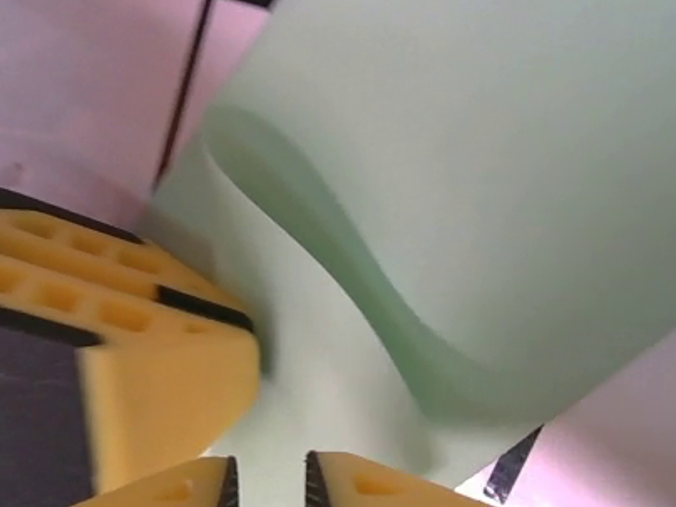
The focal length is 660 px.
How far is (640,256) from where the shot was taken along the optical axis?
0.106m

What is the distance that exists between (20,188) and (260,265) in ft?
0.316

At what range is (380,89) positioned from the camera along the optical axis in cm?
12.7

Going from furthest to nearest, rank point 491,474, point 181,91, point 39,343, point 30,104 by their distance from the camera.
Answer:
point 30,104 > point 181,91 > point 491,474 > point 39,343

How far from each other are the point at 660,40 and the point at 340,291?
69mm

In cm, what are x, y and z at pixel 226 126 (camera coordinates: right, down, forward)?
(-2.5, -2.9, 14.8)

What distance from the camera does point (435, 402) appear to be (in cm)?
12.4

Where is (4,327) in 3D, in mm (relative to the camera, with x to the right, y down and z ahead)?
(-51, 11, 96)

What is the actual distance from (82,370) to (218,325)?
3.1 cm

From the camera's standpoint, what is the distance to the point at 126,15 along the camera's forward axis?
0.164 meters

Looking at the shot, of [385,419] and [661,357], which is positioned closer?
[661,357]

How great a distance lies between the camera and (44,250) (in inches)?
4.94

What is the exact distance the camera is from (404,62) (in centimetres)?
12.4

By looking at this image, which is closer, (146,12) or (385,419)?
(385,419)

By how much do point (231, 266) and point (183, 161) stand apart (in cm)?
2.9

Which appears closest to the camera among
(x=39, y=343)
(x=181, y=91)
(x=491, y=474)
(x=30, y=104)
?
(x=39, y=343)

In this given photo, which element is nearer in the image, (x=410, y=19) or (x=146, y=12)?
(x=410, y=19)

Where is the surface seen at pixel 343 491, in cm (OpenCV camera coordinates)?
(0.1, 2.8, 7.8)

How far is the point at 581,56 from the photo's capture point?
0.108 metres

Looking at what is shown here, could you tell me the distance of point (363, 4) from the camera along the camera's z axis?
0.421 feet

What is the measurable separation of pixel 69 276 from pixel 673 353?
0.332 feet

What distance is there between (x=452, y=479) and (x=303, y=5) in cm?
9.7

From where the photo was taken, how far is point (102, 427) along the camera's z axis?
0.103 metres
